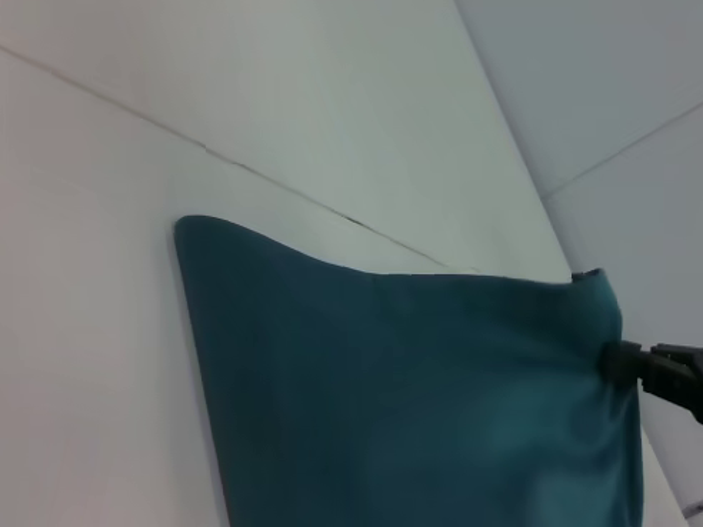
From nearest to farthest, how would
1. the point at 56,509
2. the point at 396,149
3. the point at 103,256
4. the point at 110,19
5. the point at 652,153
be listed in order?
the point at 56,509, the point at 103,256, the point at 110,19, the point at 396,149, the point at 652,153

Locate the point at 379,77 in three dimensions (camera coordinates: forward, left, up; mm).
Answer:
(754, -24, 162)

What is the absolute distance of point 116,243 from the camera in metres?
0.369

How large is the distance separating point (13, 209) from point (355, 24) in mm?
495

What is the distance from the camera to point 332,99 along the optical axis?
0.640 m

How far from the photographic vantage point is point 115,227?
37.3 centimetres

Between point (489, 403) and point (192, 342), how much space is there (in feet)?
0.691

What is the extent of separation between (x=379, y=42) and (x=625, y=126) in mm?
333

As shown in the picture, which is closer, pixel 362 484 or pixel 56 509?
pixel 56 509

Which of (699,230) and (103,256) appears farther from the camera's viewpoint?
(699,230)

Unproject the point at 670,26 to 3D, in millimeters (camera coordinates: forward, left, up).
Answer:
(962, -356, 265)

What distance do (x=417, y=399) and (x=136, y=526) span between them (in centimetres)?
19.7

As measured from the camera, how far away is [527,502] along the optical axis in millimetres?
504

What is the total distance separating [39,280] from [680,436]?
0.723m

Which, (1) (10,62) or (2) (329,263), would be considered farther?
(2) (329,263)

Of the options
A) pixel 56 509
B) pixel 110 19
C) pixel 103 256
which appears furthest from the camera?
pixel 110 19

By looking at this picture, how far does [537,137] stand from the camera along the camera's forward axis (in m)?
1.036

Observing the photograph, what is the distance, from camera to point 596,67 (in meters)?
1.008

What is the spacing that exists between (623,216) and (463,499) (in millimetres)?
580

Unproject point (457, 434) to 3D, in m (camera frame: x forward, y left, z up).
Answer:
(0.483, -0.059, -0.095)

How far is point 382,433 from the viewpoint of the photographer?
0.428m

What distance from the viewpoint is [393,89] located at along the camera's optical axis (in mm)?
768

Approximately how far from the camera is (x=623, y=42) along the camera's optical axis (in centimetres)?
99.3
